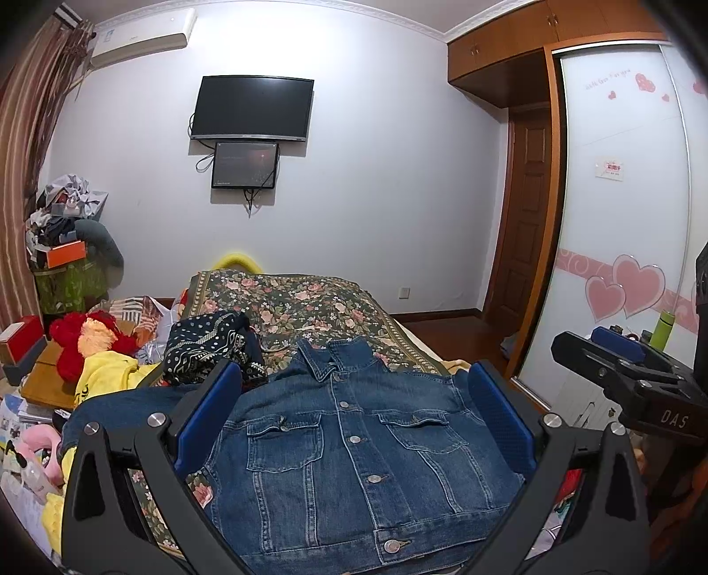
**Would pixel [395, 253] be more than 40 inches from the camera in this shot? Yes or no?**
Yes

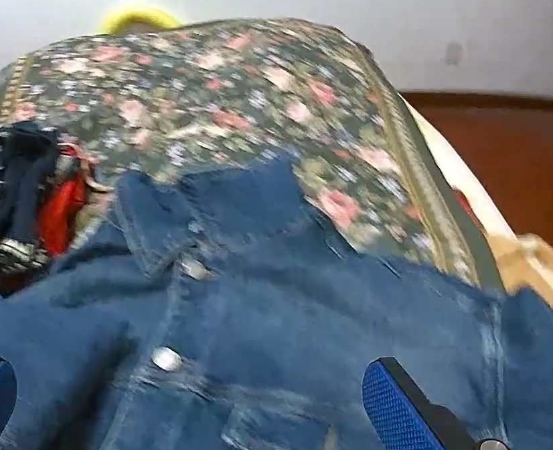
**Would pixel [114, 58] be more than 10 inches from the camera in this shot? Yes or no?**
Yes

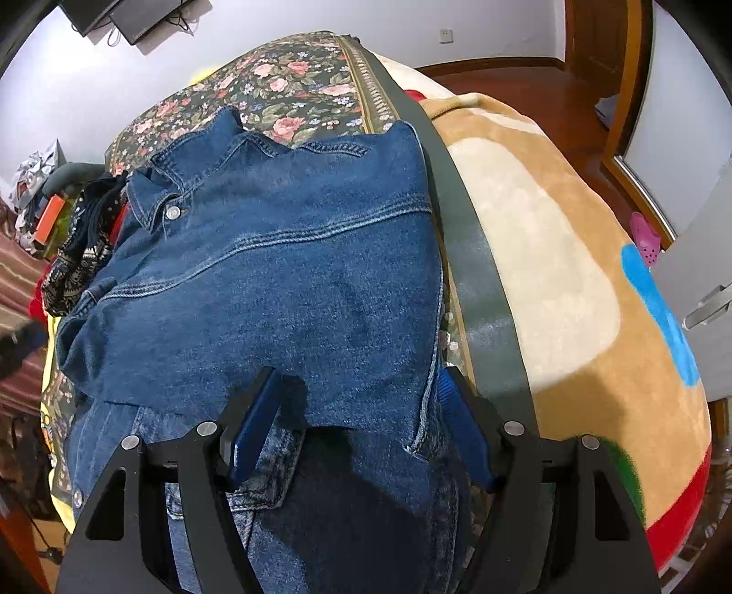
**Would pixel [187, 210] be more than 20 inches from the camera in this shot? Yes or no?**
No

